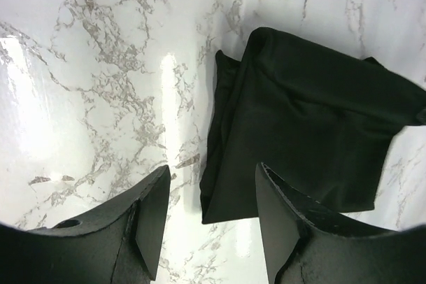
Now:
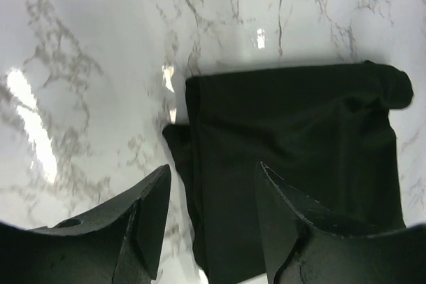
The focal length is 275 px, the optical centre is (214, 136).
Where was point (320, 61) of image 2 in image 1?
[333, 30]
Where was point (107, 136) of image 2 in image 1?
[159, 59]
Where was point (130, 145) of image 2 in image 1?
[175, 72]
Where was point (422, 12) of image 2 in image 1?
[421, 3]
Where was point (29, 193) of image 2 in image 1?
[89, 98]
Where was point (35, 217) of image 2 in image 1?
[89, 120]
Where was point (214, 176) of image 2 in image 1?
[241, 107]
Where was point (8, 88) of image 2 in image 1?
[93, 0]
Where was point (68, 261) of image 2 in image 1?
on the gripper
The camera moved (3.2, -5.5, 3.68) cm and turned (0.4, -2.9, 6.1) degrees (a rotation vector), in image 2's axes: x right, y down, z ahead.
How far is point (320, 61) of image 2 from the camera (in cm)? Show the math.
Match in image 1: (333, 30)
Lens distortion: small
Corrected for the turn = (333, 30) rotated by (-0.4, 2.9, -6.1) degrees = (337, 17)
Parallax in y = 17 − 61 = -44 px
Pixels from centre = 17 − 136 = -119 px
Depth = (focal length × move down − pixels from centre × move ahead) ÷ parallax = (275 × (-5.5) − (-119) × 3.68) ÷ (-44) = (-1512.5 − (-437.92)) ÷ (-44) = -1074.58 ÷ (-44) = 24.4 cm
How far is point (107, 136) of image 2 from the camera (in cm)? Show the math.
Match in image 1: (159, 59)
Lens distortion: small
Corrected for the turn = (159, 59) rotated by (-0.4, 2.9, -6.1) degrees = (166, 67)
Parallax in y = 67 − 136 = -69 px
Pixels from centre = 67 − 136 = -69 px
Depth = (focal length × move down − pixels from centre × move ahead) ÷ parallax = (275 × (-5.5) − (-69) × 3.68) ÷ (-69) = (-1512.5 − (-253.92)) ÷ (-69) = -1258.58 ÷ (-69) = 18.2 cm
